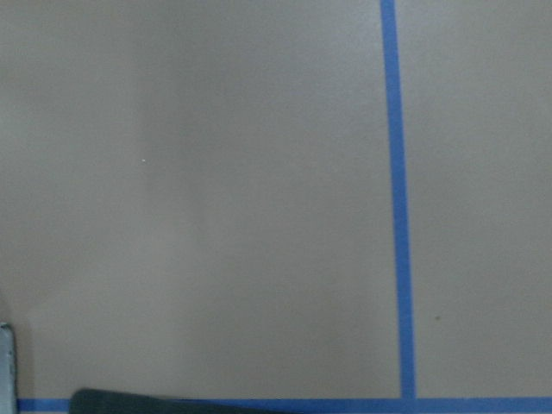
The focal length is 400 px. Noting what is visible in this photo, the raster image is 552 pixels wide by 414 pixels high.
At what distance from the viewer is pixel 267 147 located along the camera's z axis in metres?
0.29

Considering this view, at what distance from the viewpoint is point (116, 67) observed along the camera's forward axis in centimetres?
31.6

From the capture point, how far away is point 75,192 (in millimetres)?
313

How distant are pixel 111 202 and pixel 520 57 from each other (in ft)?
1.03

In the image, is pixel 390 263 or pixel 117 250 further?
pixel 117 250

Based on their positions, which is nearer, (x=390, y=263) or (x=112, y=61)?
(x=390, y=263)

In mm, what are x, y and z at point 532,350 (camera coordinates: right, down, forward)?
(168, 95, 260)

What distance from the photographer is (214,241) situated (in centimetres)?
29.5

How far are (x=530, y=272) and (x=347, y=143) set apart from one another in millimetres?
149

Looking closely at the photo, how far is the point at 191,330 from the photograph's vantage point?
0.29 metres

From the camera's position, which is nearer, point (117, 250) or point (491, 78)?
point (491, 78)

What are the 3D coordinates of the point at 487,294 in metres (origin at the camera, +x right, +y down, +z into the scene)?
(0.142, 0.060, 0.266)

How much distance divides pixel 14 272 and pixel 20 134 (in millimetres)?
112

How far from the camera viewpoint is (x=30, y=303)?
31.3cm

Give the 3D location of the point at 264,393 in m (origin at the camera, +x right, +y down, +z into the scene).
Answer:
(-0.008, 0.134, 0.282)

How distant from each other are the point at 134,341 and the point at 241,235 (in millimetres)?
114

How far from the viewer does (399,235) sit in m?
0.28

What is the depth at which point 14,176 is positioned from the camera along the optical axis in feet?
1.06

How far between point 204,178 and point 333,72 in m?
0.12

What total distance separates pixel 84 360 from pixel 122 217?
0.11 m

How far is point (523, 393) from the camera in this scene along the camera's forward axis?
0.26 m
